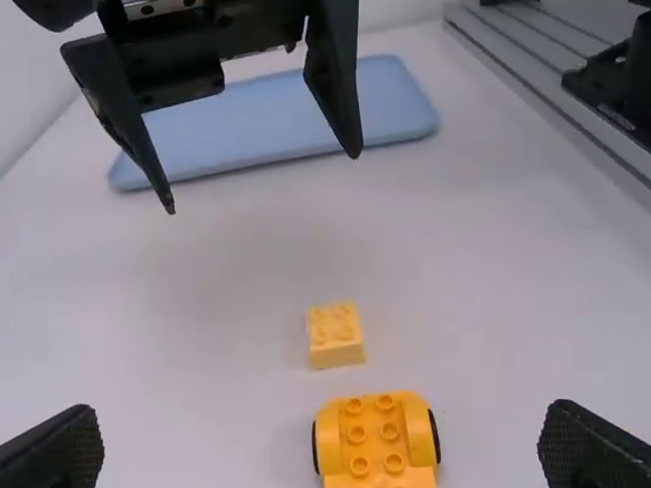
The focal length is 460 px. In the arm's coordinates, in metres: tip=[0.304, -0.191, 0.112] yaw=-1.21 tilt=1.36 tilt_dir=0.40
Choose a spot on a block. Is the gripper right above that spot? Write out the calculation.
Block: at (336, 334)
Going straight down, the gripper lands: below the image
Offset right in the image: about -0.018 m
Offset up in the image: about 0.140 m
Image right, in the arm's axes = (cos(yaw), sin(yaw)) = (cos(-1.21), sin(-1.21)) = (0.353, -0.936)
Image up, in the arm's axes = (-sin(yaw), cos(yaw)) = (0.936, 0.353)
Move = offset right * image right + offset up * image up = -0.018 * (0.353, -0.936) + 0.140 * (0.936, 0.353) = (0.125, 0.066) m
Target = tip + move = (0.304, -0.191) + (0.125, 0.066) = (0.429, -0.125) m
Distance to move = sqrt(0.125^2 + 0.066^2) = 0.141 m
Lined up (within 0.02 m)? 0.141 >= 0.02, so no
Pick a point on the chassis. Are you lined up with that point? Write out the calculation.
Chassis: at (385, 469)
Going straight down, the gripper lands: below the image
Offset right in the image: about 0.003 m
Offset up in the image: about 0.052 m
Image right, in the arm's axes = (cos(yaw), sin(yaw)) = (cos(-1.21), sin(-1.21)) = (0.353, -0.936)
Image up, in the arm's axes = (-sin(yaw), cos(yaw)) = (0.936, 0.353)
Move = offset right * image right + offset up * image up = 0.003 * (0.353, -0.936) + 0.052 * (0.936, 0.353) = (0.050, 0.016) m
Target = tip + move = (0.304, -0.191) + (0.050, 0.016) = (0.354, -0.175) m
Distance to move = sqrt(0.050^2 + 0.016^2) = 0.052 m
Lined up (within 0.02 m)? 0.052 >= 0.02, so no
